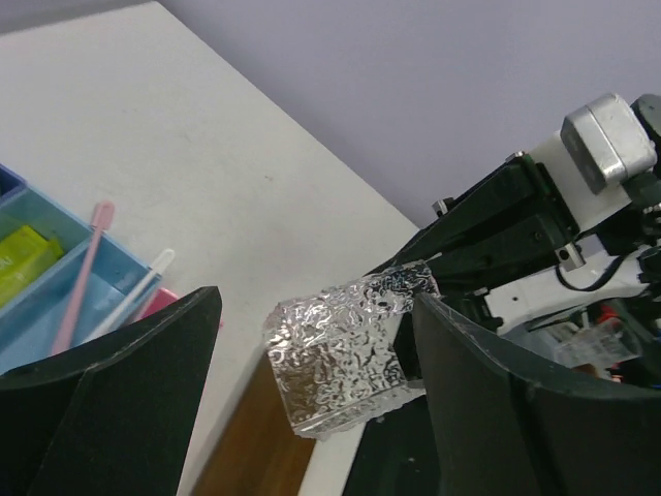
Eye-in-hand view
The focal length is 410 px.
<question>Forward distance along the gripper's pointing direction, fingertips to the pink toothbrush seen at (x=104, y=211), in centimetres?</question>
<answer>About 19.4cm, forward only.</answer>
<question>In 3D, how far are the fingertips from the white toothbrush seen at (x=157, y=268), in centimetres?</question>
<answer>About 29.8cm.</answer>
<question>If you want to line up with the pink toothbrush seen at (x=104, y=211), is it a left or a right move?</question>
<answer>I'd say left.</answer>
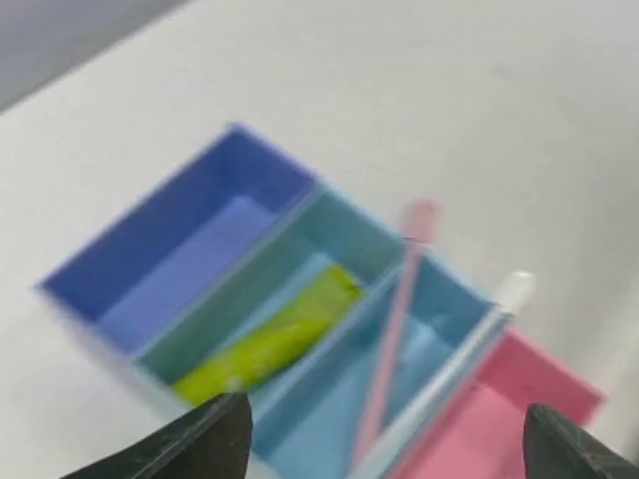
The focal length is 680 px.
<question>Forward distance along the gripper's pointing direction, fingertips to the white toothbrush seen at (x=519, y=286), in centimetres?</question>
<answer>About 20.1cm, forward only.</answer>
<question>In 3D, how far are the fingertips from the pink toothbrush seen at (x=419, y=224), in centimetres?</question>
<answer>About 28.0cm.</answer>
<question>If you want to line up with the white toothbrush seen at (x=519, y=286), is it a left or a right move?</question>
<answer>I'd say right.</answer>
